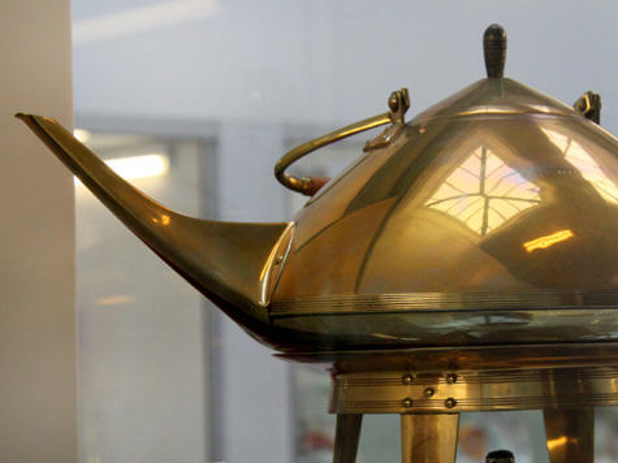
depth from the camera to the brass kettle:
84cm
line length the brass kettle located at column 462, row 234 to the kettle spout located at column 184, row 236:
13cm
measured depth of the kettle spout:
88cm
